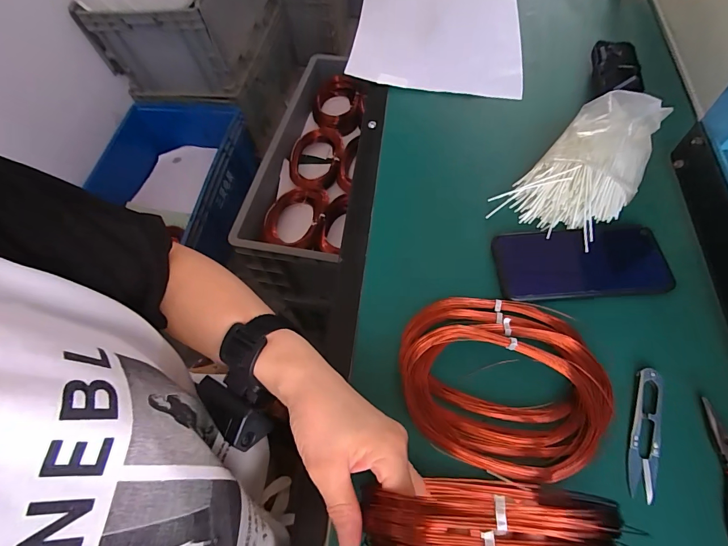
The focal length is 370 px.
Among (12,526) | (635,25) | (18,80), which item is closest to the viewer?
(12,526)

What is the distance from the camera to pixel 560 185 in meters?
0.402

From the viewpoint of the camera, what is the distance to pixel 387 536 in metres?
0.206

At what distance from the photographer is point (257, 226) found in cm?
82.8

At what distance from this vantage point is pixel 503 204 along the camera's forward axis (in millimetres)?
418

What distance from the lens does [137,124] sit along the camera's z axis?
141.2 centimetres

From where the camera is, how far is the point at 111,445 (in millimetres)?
188

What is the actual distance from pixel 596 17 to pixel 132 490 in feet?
2.681

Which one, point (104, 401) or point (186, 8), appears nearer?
point (104, 401)

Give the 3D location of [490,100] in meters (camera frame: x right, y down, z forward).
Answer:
(0.176, -0.239, 0.513)

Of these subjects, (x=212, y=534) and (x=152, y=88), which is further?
(x=152, y=88)

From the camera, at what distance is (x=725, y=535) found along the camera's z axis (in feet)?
0.859

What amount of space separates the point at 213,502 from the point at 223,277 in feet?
0.577

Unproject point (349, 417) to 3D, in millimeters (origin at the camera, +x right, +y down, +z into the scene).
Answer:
(-9, 94, 239)

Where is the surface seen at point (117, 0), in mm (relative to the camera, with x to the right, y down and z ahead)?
(-698, -772, 1082)

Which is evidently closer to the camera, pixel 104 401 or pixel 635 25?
pixel 104 401

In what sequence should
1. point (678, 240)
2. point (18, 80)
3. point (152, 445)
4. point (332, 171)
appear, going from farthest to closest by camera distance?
point (18, 80) → point (332, 171) → point (678, 240) → point (152, 445)

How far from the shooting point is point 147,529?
194 mm

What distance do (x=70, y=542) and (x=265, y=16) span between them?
1718mm

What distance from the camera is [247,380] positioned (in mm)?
285

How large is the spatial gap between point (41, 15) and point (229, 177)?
68.6 cm

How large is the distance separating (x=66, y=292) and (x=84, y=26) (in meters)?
1.390

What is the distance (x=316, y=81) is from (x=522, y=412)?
3.256 feet
